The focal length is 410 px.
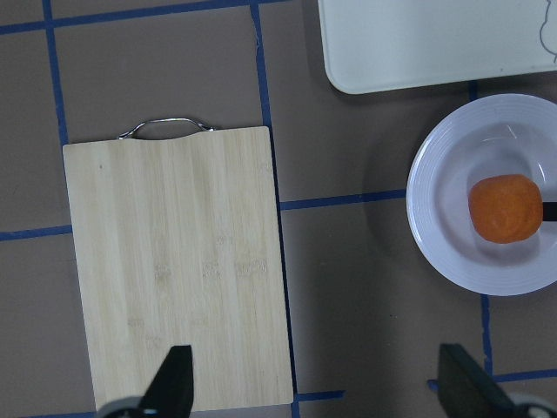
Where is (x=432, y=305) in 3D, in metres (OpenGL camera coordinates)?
(0.182, -0.121, -0.505)

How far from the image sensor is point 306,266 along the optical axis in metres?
0.50

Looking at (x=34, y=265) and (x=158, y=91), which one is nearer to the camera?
(x=158, y=91)

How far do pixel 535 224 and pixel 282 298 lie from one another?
29.5cm

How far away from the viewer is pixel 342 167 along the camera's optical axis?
480 millimetres

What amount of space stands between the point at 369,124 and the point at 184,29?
0.773 feet

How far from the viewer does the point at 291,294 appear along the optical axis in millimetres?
502

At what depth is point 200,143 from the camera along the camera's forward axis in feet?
1.55

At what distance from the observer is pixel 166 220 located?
0.48 meters

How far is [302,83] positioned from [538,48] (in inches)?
10.47

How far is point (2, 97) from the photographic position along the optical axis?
0.47 m

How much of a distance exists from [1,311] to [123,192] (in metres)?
0.23

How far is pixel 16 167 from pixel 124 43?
0.650 ft

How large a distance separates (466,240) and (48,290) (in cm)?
51.3

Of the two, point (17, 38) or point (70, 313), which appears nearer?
point (17, 38)

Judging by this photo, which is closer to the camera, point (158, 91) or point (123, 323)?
point (158, 91)

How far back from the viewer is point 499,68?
1.481ft

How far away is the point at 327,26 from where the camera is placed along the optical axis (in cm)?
45.2

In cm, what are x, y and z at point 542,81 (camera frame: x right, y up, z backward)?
(29.2, 14.3, -46.0)

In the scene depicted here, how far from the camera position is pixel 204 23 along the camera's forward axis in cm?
45.7

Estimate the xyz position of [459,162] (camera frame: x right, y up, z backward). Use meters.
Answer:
(0.201, 0.052, -0.468)
